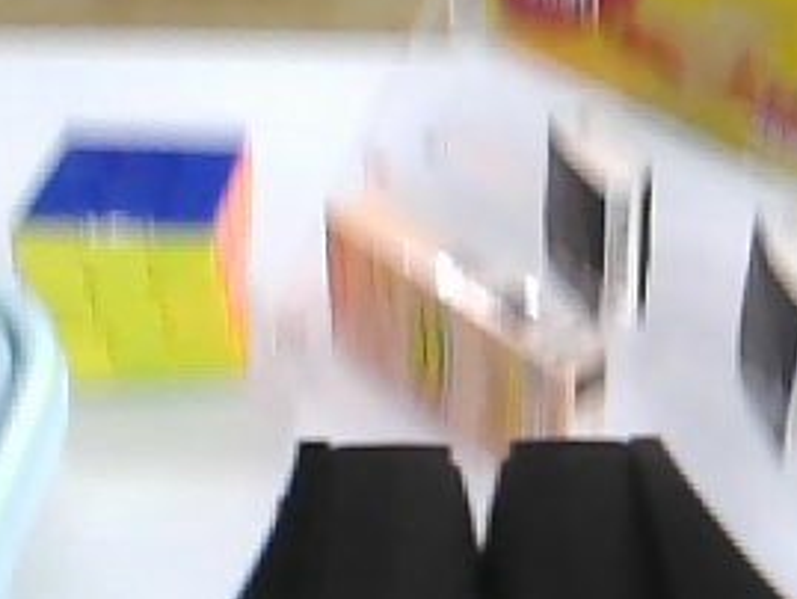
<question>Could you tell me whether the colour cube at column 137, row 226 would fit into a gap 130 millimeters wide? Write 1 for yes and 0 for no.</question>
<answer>1</answer>
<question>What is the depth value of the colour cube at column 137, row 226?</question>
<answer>approx. 62.4 centimeters</answer>
